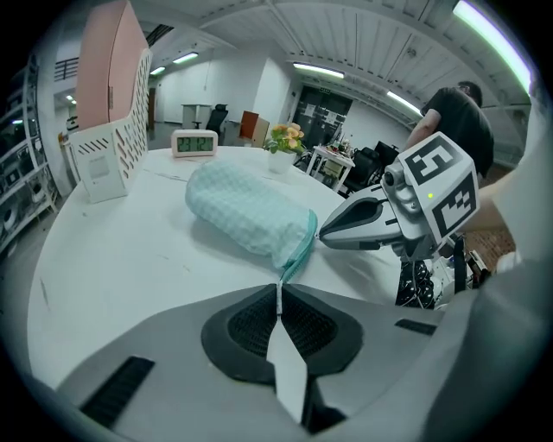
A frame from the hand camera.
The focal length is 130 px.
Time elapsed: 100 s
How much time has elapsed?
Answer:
100 seconds have elapsed.
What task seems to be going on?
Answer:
Handling a light blue fabric pouch
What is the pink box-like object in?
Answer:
It is in the white perforated holder.
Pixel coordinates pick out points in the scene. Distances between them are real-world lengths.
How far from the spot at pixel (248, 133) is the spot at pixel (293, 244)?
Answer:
about 340.5 cm
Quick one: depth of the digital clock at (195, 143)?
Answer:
about 31.3 cm
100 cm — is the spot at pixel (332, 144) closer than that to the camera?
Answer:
nope
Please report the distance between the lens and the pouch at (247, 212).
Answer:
about 14.7 cm
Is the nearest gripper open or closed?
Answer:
Closed, or nearly so
